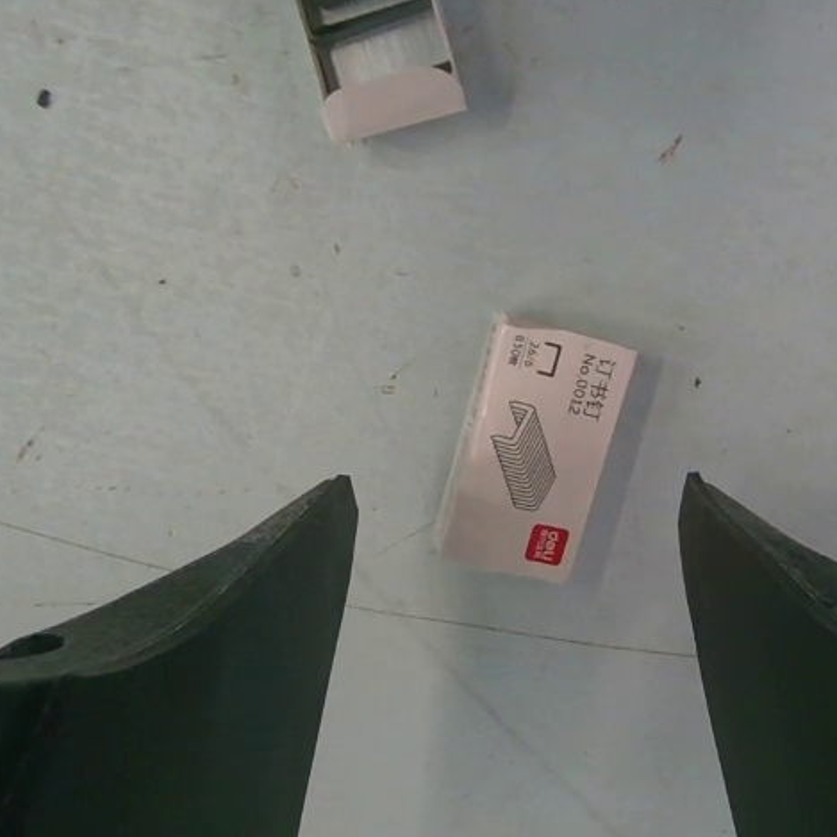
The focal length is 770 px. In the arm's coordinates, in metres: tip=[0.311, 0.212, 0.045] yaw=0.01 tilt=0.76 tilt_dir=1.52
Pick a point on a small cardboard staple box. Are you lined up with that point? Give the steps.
Small cardboard staple box: at (550, 391)
Where the gripper would land if lowered straight down: (510, 479)
Error right in the image ~ 0.009 m
Error up in the image ~ 0.019 m
Image right, in the arm's axes = (cos(yaw), sin(yaw)) = (cos(0.01), sin(0.01)) = (1.000, 0.010)
Image up, in the arm's axes = (-sin(yaw), cos(yaw)) = (-0.010, 1.000)
Move = error right * image right + error up * image up = 0.009 * (1.000, 0.010) + 0.019 * (-0.010, 1.000) = (0.009, 0.019) m
Target = tip + move = (0.311, 0.212) + (0.009, 0.019) = (0.320, 0.231) m
Length of the move = sqrt(0.009**2 + 0.019**2) = 0.021 m
Lined up (within 0.02 m)? 0.021 >= 0.02, so no
